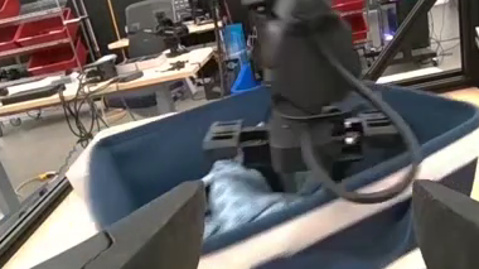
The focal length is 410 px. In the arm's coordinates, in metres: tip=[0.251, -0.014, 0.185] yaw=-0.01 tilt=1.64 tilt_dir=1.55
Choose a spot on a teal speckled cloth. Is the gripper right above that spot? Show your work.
Teal speckled cloth: pixel (240, 196)
Going straight down, the gripper lands: below the picture
Gap right in the picture: about -0.054 m
Gap up in the picture: about 0.177 m
Picture right, in the arm's axes = (cos(yaw), sin(yaw)) = (cos(-0.01), sin(-0.01)) = (1.000, -0.010)
Picture up, in the arm's axes = (-sin(yaw), cos(yaw)) = (0.010, 1.000)
Move = gap right * picture right + gap up * picture up = -0.054 * (1.000, -0.010) + 0.177 * (0.010, 1.000) = (-0.052, 0.178) m
New position = tip + move = (0.251, -0.014) + (-0.052, 0.178) = (0.199, 0.164) m
Distance to move = sqrt((-0.052)^2 + 0.178^2) = 0.185 m
Lined up (within 0.02 m)? 0.185 >= 0.02, so no
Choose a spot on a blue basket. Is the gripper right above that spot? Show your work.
Blue basket: pixel (436, 120)
Going straight down, the gripper lands: below the picture
Gap right in the picture: about 0.109 m
Gap up in the picture: about 0.219 m
Picture right, in the arm's axes = (cos(yaw), sin(yaw)) = (cos(-0.01), sin(-0.01)) = (1.000, -0.010)
Picture up, in the arm's axes = (-sin(yaw), cos(yaw)) = (0.010, 1.000)
Move = gap right * picture right + gap up * picture up = 0.109 * (1.000, -0.010) + 0.219 * (0.010, 1.000) = (0.111, 0.218) m
New position = tip + move = (0.251, -0.014) + (0.111, 0.218) = (0.362, 0.204) m
Distance to move = sqrt(0.111^2 + 0.218^2) = 0.245 m
Lined up (within 0.02 m)? 0.245 >= 0.02, so no
